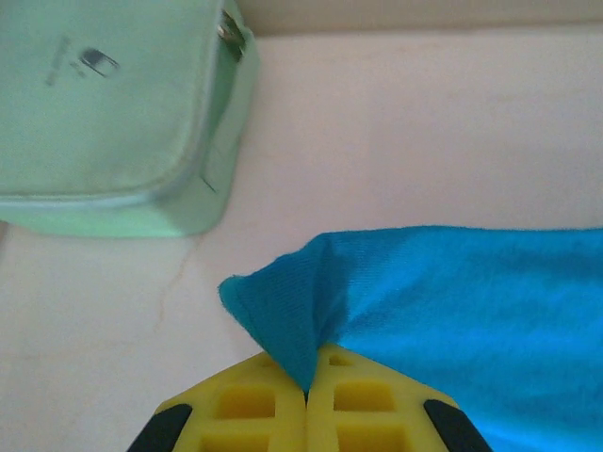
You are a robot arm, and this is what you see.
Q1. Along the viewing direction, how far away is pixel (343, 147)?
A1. 0.339 meters

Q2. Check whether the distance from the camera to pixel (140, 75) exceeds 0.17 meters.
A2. yep

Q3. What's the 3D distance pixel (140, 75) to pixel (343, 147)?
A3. 0.179 meters

